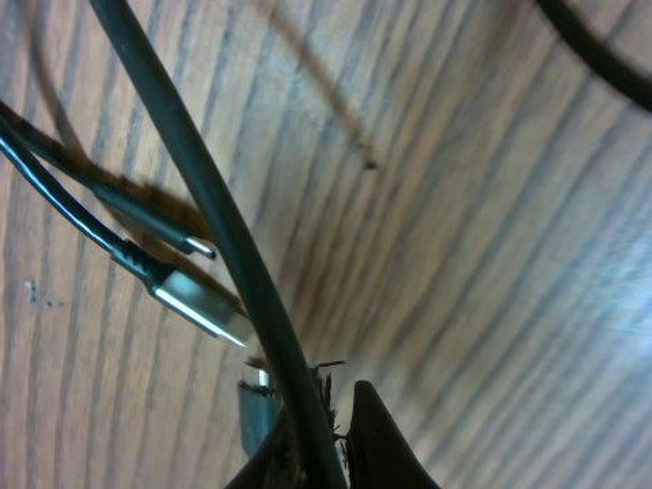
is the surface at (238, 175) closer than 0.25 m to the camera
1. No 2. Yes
2
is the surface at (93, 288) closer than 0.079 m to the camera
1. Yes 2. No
2
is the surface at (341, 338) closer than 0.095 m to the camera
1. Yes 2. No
2
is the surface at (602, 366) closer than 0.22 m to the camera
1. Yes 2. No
1
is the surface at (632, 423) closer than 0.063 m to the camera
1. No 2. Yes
1
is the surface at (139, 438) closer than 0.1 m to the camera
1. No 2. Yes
1
